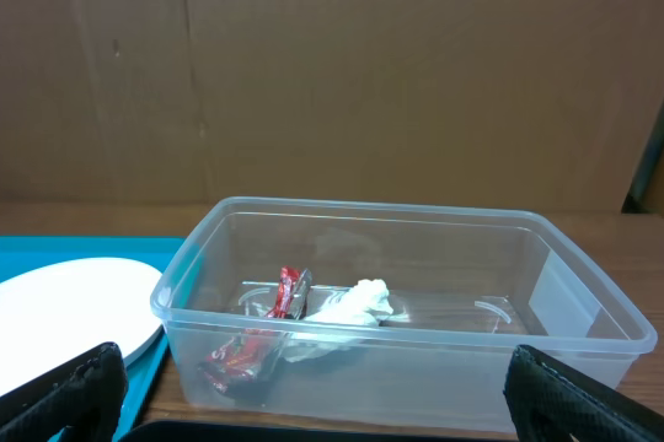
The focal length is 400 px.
(1) If the gripper moves 5 centimeters in the direction it points, is it still short of the red printed snack wrapper at pixel (x=239, y=364), or not? Return a boolean.
Solution: True
(2) To grab the red printed snack wrapper at pixel (x=239, y=364), do I steer left or right?
Solution: left
